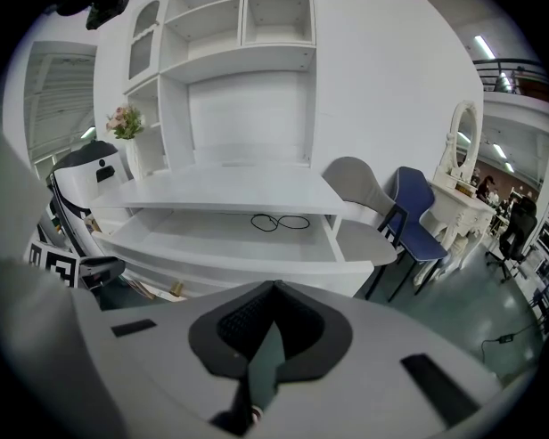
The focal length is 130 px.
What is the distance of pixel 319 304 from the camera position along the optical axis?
68 millimetres

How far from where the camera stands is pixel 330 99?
55.7 cm

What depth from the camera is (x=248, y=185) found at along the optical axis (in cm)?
34.8

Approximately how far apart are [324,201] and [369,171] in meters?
0.692

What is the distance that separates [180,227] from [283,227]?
338 millimetres

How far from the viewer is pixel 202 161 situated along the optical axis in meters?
0.771

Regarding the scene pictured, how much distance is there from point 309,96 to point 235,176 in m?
0.531

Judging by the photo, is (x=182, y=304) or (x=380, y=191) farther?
(x=380, y=191)

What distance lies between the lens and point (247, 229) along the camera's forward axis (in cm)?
39.5

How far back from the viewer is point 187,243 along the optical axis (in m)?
0.336

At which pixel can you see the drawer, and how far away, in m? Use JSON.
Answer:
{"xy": [227, 232], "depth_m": 0.379}

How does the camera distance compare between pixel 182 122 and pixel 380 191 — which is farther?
pixel 380 191

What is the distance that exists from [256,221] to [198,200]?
19.6cm

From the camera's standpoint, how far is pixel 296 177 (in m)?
0.420

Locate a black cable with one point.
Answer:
(280, 223)

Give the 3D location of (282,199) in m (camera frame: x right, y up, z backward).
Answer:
(0.016, 0.043, -0.279)

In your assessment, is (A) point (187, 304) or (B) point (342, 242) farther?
(B) point (342, 242)

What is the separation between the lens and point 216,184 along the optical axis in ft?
1.184

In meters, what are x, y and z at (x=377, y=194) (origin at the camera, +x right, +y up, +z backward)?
(0.630, 0.151, -0.704)
